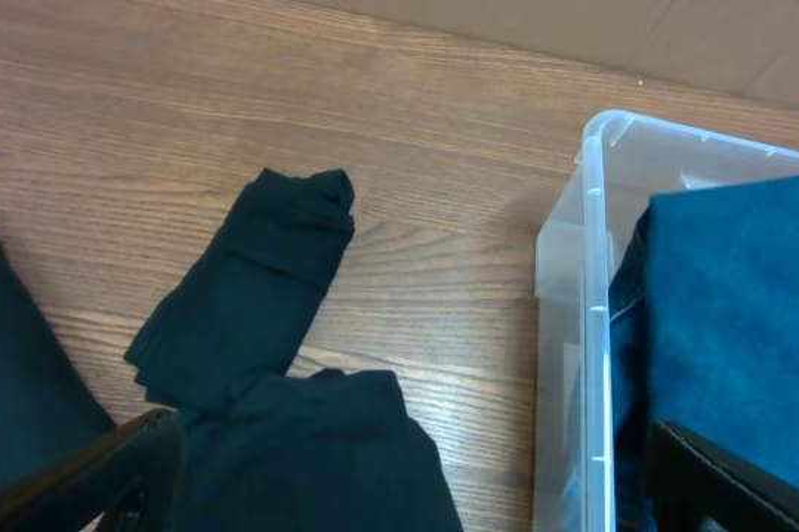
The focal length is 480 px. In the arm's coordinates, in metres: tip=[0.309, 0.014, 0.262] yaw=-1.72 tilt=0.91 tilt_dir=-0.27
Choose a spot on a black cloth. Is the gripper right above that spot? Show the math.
Black cloth: pixel (19, 414)
Going straight down, the gripper lands at: (350, 475)
Offset right in the image ≈ -0.195 m
Offset up in the image ≈ 0.028 m
Image right, in the arm's axes = (cos(yaw), sin(yaw)) = (cos(-1.72), sin(-1.72)) = (-0.149, -0.989)
Image up, in the arm's axes = (-sin(yaw), cos(yaw)) = (0.989, -0.149)
Move = offset right * image right + offset up * image up = -0.195 * (-0.149, -0.989) + 0.028 * (0.989, -0.149) = (0.057, 0.189) m
New position = tip + move = (0.309, 0.014) + (0.057, 0.189) = (0.366, 0.203) m
Distance to move = sqrt(0.057^2 + 0.189^2) = 0.197 m
Lined up (within 0.02 m)? 0.197 >= 0.02, so no
